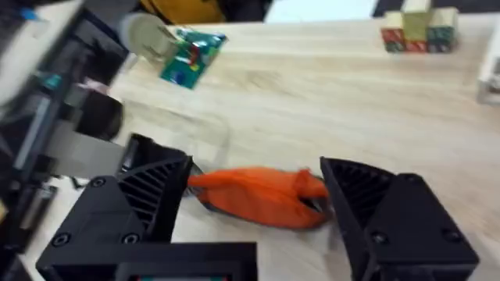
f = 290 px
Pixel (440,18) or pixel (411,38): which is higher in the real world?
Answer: pixel (440,18)
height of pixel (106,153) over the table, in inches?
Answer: 7.8 inches
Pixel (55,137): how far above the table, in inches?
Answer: 10.6 inches
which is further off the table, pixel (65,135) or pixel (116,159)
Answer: pixel (65,135)
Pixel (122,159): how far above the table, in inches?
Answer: 6.8 inches
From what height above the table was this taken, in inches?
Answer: 16.2 inches
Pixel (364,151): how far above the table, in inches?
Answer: 0.0 inches
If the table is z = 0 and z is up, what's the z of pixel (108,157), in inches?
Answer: 7.6 inches
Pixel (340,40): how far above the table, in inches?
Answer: 0.0 inches
